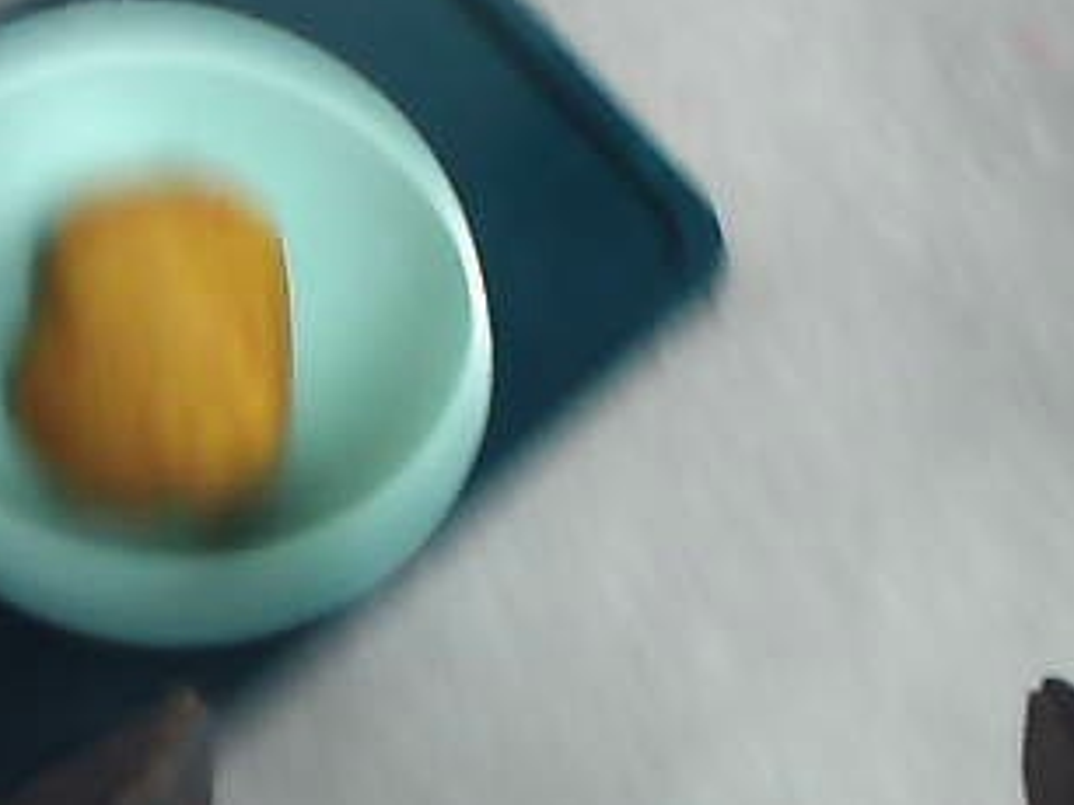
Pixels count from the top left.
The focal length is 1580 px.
The span of the brownish-yellow fruit from edge to edge is 5.3 centimeters.
The picture puts the brownish-yellow fruit at a depth of 31.5 centimeters.
